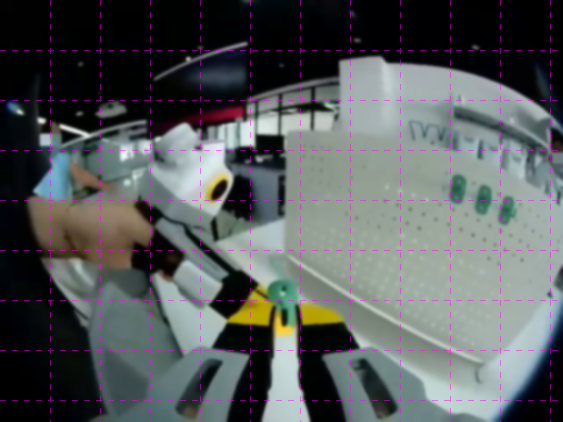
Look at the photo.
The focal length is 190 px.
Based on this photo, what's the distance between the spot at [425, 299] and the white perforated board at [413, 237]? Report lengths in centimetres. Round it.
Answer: Around 13 cm.
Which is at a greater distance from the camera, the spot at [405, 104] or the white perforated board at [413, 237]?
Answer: The more distant is the spot at [405, 104].
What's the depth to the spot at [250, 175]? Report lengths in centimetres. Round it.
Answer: Roughly 260 cm from the viewpoint.
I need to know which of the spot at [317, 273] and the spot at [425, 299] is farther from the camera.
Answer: The spot at [317, 273] lies farther out.
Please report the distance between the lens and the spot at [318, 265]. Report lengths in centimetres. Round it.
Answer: I'd say 48 cm.
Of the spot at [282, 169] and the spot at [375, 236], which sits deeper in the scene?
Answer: The farther one is the spot at [282, 169].
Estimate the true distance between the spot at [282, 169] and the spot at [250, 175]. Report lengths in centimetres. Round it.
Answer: Just about 53 cm.
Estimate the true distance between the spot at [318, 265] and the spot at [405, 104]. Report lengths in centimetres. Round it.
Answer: I'd say 272 cm.
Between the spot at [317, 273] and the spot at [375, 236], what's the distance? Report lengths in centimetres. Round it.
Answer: Estimated: 21 cm.
